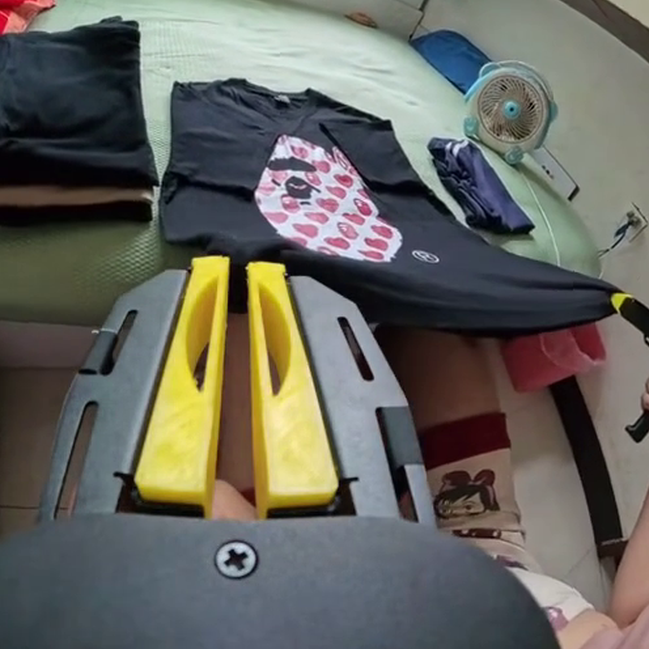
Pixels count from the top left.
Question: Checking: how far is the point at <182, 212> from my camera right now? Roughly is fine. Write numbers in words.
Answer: Fifty-seven centimetres

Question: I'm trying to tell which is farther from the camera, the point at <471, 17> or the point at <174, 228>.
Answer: The point at <471, 17>

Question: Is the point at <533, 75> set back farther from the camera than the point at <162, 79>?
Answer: Yes

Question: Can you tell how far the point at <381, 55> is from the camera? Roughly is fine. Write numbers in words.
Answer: One hundred fifty-two centimetres

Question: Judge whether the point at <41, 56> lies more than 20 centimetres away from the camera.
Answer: Yes

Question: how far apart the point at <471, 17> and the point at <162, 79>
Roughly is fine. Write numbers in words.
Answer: Two hundred two centimetres

